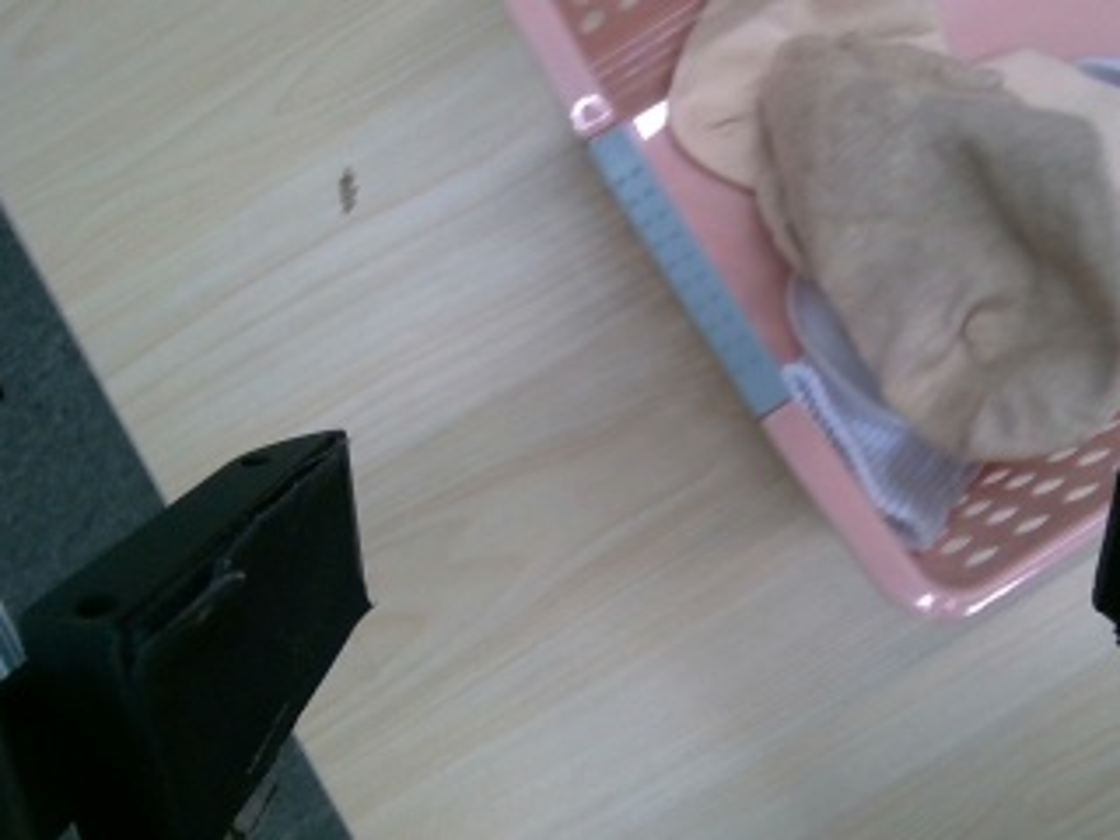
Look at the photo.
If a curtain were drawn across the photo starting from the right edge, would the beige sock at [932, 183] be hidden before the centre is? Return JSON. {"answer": "yes"}
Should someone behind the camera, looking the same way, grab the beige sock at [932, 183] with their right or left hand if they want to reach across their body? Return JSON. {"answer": "left"}
